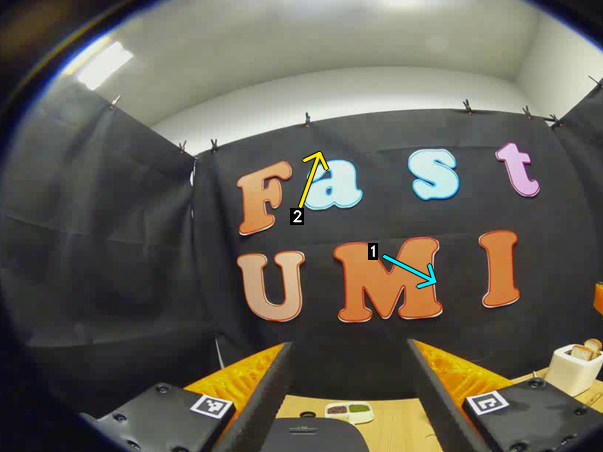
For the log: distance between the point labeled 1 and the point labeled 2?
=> The real-world distance between the point labeled 1 and the point labeled 2 is approximately 766mm.
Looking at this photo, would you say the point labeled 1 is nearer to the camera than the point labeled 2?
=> Yes.
